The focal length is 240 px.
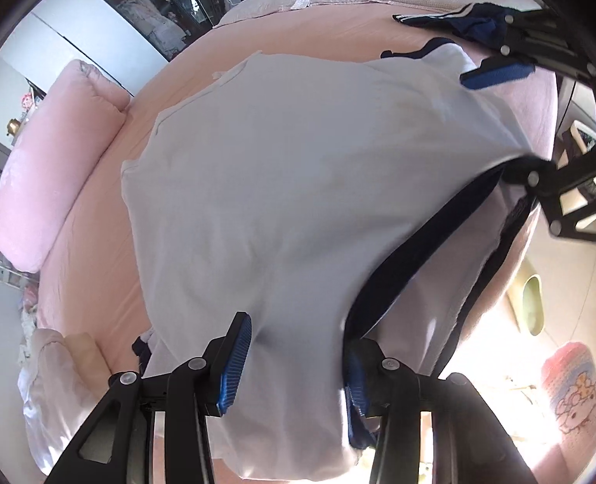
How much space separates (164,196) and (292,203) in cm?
14.3

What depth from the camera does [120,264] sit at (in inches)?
10.32

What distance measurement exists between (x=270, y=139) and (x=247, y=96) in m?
0.09

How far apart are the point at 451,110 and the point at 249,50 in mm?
461

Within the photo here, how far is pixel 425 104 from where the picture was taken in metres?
0.14

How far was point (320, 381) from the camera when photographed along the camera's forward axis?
104mm

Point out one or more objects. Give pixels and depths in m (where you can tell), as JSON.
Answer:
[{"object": "pink pillow", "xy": [54, 177]}, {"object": "white shirt", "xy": [295, 185], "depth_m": 0.153}, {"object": "navy neck band", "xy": [423, 243]}, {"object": "pink bed", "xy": [101, 270], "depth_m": 0.287}]

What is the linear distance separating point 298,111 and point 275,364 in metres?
0.19

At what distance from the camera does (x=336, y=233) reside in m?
0.13

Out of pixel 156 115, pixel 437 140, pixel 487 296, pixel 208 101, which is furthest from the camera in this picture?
pixel 156 115

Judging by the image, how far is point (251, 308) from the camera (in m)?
0.13

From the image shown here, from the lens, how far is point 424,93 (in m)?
0.14

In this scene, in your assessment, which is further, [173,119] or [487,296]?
[173,119]

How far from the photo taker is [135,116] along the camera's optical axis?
1.908 ft

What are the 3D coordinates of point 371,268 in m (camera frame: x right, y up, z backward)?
(0.037, -0.013, -0.114)

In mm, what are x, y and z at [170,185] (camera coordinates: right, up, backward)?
(-127, 58, -211)

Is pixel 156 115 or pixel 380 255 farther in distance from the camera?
pixel 156 115

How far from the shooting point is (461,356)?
0.322 feet
